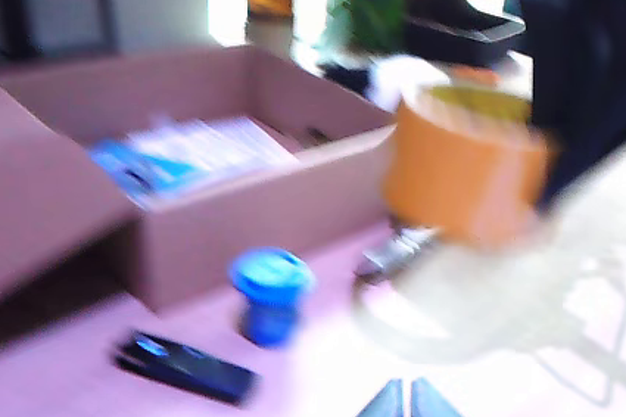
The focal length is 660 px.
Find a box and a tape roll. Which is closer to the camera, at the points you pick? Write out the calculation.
Box: pixel (243, 195), depth ≈ 35.7 cm
Tape roll: pixel (470, 164), depth ≈ 25.6 cm
Compare the depths: 25.6 < 35.7
Closer to the camera: tape roll
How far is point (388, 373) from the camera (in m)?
0.344
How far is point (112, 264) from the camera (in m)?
0.369
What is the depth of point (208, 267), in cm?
36.4
